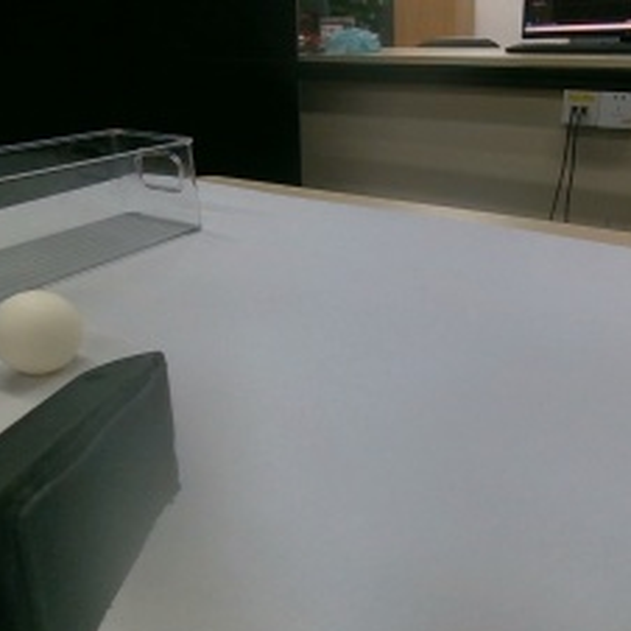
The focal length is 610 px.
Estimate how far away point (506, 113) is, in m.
1.589
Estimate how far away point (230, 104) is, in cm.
129.0
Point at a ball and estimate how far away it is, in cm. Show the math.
Pixel: (34, 330)
Opposite edges: (36, 291), (36, 372)
Size in the image = 372 − 291 = 81 px
Real size ≈ 3.9 cm
Depth = focal length × real size / size in the image = 610 × 3.9 / 81 = 29.4 cm
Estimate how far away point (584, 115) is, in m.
1.492
